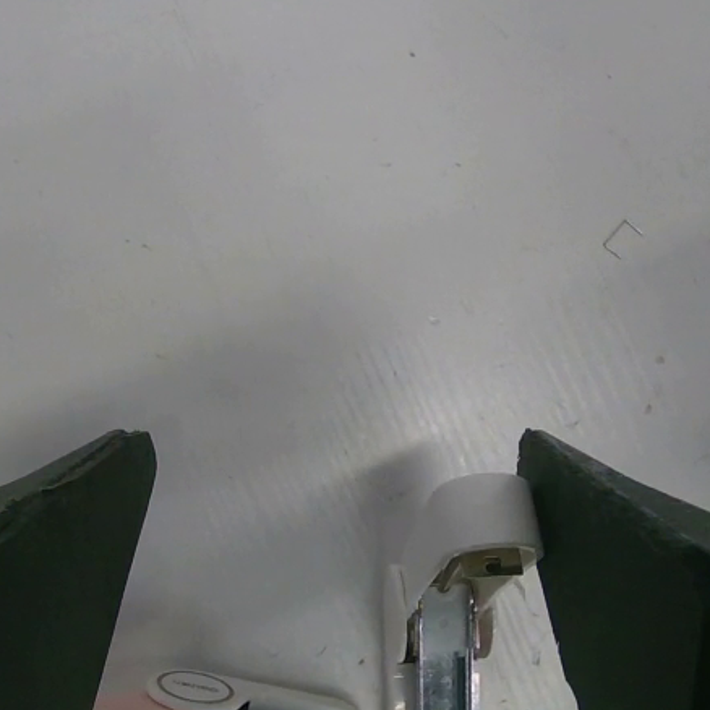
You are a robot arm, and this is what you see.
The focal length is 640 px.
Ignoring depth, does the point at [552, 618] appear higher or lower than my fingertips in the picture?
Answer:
lower
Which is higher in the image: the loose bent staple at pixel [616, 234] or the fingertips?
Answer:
the loose bent staple at pixel [616, 234]
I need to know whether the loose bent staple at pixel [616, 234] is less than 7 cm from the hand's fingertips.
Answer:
no
